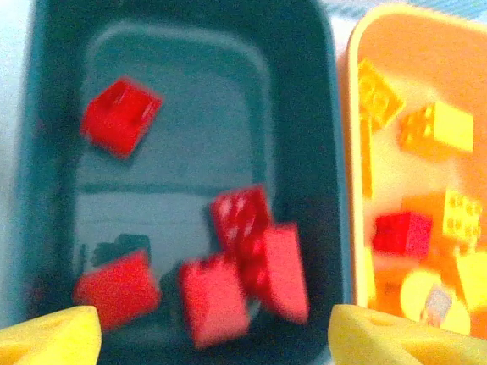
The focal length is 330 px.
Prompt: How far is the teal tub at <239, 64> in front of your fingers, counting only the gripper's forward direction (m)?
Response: Counting only the direction the gripper points, the teal tub at <239, 64> is ahead of the jaw tips by 0.199m.

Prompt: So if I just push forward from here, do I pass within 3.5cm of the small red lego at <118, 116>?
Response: No.

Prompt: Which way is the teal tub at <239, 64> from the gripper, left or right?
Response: The teal tub at <239, 64> is positioned to the gripper's right.

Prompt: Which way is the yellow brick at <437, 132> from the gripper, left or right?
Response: Relative to the gripper, the yellow brick at <437, 132> is on the right.

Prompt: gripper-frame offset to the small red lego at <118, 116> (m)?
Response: The TCP reaches the small red lego at <118, 116> after a tool-frame translation of 0.055m left, 0.029m up and 0.130m forward.

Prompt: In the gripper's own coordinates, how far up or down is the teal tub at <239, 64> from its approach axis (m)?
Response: The TCP, moving up or down in the gripper's frame to center on the teal tub at <239, 64>, needs to go 0.053m up.

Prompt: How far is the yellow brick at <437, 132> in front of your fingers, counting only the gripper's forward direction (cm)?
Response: The gripper's remaining advance to be level with the yellow brick at <437, 132> is 17.7cm.

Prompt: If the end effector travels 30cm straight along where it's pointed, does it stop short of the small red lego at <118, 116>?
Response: No.

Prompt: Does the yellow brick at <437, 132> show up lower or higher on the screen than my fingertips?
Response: In the photo, the yellow brick at <437, 132> appears higher than the fingertips.

